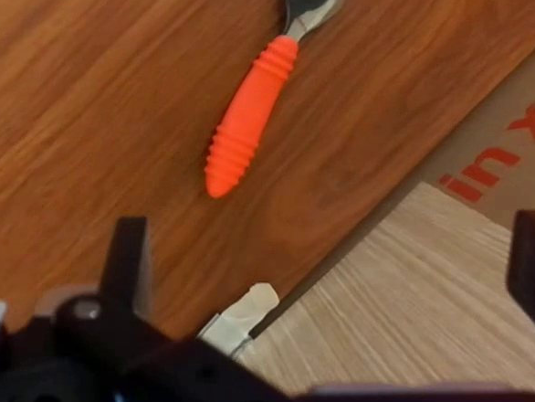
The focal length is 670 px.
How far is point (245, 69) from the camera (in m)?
0.325
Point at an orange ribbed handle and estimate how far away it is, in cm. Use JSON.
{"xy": [247, 114], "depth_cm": 32.4}
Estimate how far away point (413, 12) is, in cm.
33.7
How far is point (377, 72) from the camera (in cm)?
34.3
